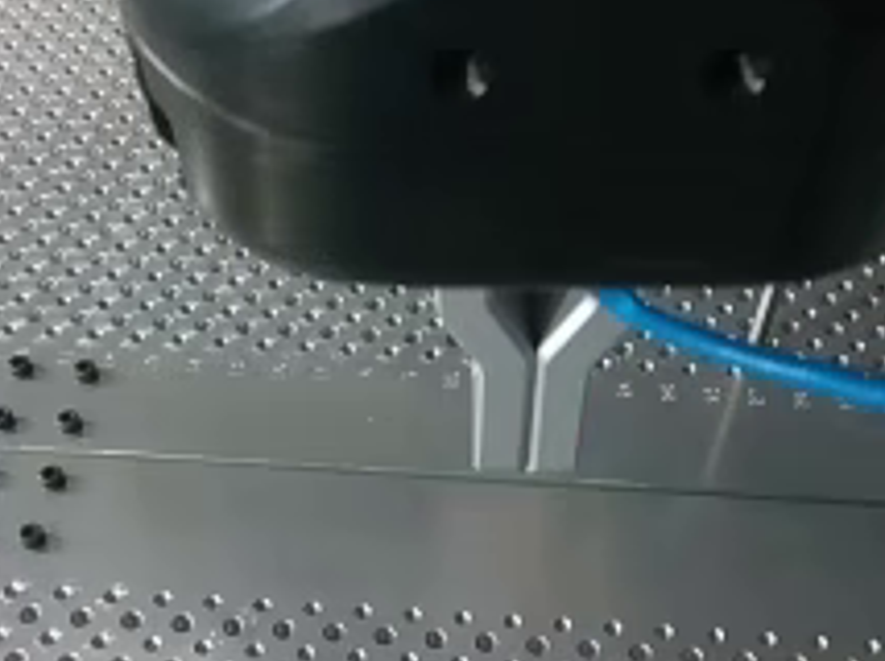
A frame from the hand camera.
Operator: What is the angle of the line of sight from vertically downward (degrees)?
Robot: 43°
